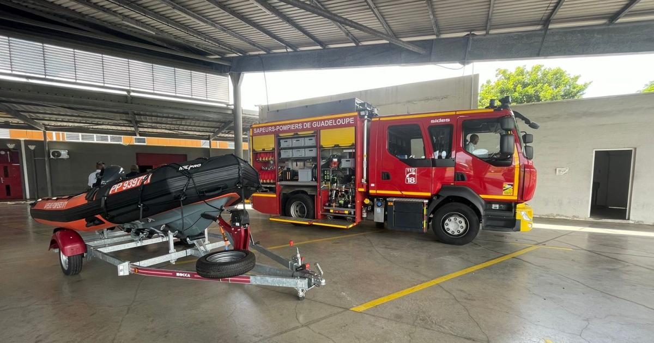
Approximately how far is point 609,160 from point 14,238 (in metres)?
19.1

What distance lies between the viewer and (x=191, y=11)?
24.2ft

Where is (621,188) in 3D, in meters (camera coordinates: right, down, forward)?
(11.52, 0.65, 10.52)

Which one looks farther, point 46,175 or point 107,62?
point 46,175

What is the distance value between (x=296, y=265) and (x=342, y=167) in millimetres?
3484

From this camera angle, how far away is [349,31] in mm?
8094

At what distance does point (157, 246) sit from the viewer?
555 centimetres

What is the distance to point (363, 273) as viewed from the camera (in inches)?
157

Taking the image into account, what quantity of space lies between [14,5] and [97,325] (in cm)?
959

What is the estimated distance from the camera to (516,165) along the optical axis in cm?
489

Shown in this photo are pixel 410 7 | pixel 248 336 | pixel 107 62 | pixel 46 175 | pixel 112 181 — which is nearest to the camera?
pixel 248 336

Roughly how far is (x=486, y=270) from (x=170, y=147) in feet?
62.9

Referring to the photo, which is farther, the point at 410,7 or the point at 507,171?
the point at 410,7

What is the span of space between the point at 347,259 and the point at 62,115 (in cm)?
1474

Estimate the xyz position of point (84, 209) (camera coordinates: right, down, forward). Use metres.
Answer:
(-3.32, 0.52, 3.67)

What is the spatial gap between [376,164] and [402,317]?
3559mm

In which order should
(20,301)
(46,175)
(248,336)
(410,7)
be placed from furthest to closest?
(46,175) > (410,7) > (20,301) > (248,336)

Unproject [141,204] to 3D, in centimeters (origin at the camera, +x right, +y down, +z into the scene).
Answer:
(-231, 41, 334)

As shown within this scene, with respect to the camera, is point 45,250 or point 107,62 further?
point 107,62

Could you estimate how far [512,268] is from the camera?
4.20m

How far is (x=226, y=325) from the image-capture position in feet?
8.71

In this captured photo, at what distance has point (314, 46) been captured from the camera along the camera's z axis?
9312mm

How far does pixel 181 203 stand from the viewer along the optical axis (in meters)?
3.34
